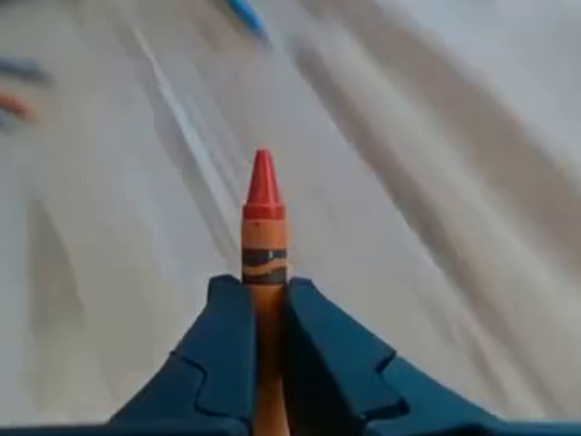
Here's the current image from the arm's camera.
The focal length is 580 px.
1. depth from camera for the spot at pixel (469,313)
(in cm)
around 29.0 centimetres
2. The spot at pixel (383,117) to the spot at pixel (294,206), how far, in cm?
around 8.3 centimetres
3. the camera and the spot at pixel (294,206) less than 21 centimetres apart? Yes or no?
no
